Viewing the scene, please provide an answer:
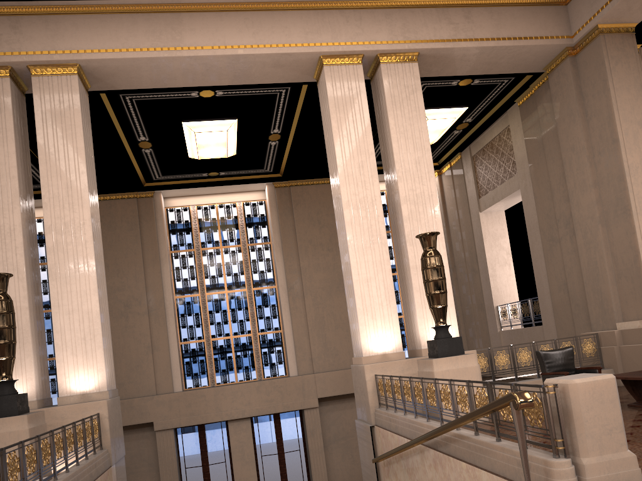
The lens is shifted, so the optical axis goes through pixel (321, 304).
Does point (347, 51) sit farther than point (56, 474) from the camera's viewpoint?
Yes

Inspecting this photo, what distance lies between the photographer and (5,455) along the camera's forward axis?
15.5 ft

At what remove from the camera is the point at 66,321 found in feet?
27.8

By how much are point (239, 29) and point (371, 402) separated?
21.5 feet

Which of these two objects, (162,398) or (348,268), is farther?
(162,398)

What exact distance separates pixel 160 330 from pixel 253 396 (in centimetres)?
315

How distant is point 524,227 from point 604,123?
8327 mm

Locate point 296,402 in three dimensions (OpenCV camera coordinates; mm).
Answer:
(-682, 2717, 15213)

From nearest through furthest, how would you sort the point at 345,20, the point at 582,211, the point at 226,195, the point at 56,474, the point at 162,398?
the point at 56,474, the point at 345,20, the point at 582,211, the point at 162,398, the point at 226,195

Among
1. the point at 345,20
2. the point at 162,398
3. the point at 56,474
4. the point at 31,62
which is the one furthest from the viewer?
the point at 162,398

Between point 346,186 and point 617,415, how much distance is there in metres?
6.37

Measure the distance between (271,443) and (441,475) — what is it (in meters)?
10.0

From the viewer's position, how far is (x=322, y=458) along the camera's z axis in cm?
1525

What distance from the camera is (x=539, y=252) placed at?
12419mm

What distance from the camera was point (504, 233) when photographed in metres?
15.1

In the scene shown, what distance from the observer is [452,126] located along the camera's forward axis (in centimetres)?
1405

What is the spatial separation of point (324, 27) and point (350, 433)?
423 inches

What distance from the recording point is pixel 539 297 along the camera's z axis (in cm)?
1262

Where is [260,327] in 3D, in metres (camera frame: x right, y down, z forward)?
(-1.78, 0.71, 16.28)

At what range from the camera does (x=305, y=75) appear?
10196mm

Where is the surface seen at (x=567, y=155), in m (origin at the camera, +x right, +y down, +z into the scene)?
(4.82, -2.91, 10.83)

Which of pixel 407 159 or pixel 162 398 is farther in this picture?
pixel 162 398

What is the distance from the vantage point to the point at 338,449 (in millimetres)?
15927
